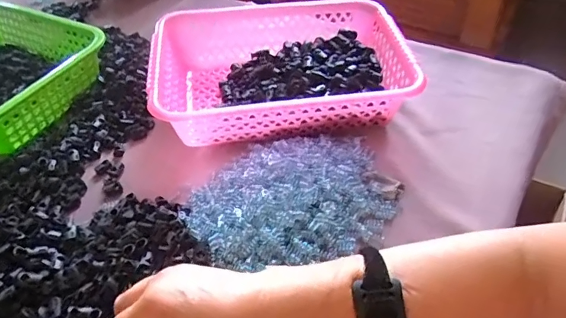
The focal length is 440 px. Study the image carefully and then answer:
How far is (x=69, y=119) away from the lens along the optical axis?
58.2cm

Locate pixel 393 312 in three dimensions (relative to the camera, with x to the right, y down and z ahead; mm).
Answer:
(81, 113, 328)

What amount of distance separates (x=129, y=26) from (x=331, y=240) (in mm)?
766

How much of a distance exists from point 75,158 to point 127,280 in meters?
0.20

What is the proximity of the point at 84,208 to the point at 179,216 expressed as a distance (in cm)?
12.0

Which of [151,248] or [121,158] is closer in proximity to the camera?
[151,248]

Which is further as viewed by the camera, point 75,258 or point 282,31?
point 282,31

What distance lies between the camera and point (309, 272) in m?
0.35

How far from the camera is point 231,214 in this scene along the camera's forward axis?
1.422ft

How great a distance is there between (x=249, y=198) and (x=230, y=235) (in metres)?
0.04

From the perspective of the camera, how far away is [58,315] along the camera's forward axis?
0.38 meters

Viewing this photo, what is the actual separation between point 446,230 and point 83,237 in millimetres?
362

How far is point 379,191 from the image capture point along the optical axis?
474 mm

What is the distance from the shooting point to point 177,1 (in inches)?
35.40

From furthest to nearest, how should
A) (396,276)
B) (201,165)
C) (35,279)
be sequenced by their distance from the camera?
(201,165), (35,279), (396,276)

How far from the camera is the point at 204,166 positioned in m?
0.53

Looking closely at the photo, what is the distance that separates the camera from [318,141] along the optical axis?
51.3 centimetres

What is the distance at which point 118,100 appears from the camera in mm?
585

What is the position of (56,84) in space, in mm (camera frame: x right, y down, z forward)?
(-292, -96, 563)

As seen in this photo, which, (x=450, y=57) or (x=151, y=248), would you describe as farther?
(x=450, y=57)

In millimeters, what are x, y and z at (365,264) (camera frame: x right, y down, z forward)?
(63, 81, 342)

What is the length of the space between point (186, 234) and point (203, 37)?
0.31 metres

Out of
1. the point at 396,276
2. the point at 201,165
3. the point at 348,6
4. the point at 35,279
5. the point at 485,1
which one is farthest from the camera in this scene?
the point at 485,1
